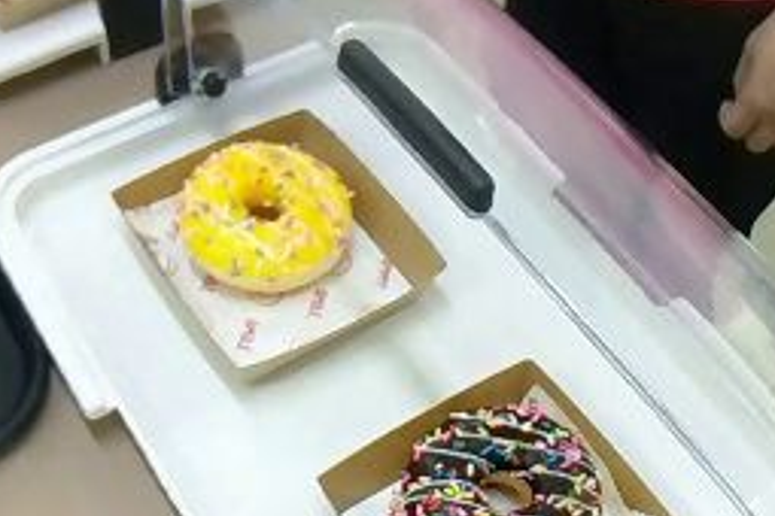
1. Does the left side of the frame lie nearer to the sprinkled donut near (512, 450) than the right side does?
no
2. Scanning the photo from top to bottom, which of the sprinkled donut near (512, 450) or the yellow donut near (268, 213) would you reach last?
the sprinkled donut
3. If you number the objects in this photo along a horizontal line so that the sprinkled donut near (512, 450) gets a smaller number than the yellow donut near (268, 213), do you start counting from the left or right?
right
